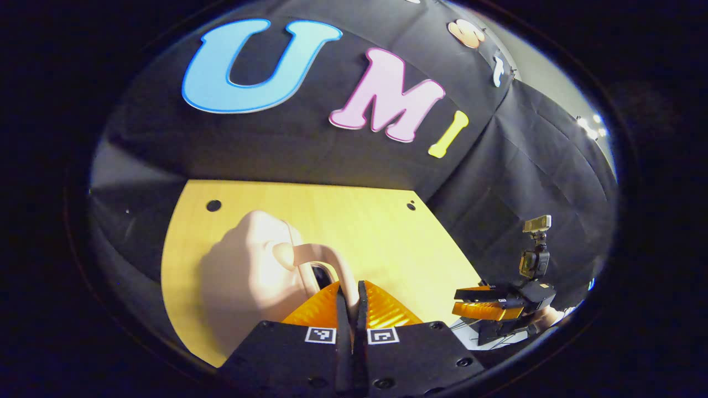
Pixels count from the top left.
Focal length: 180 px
foreground pick, the surface at (305, 105) vs the surface at (327, 310): The surface at (327, 310)
nearer of the surface at (277, 179) and the surface at (423, 308): The surface at (423, 308)
the surface at (288, 82) vs the surface at (372, 243) nearer: The surface at (288, 82)
Distance (the surface at (423, 308), the surface at (277, 179)): 0.61 metres
measured distance the surface at (372, 243) to the surface at (444, 296): 0.31 metres
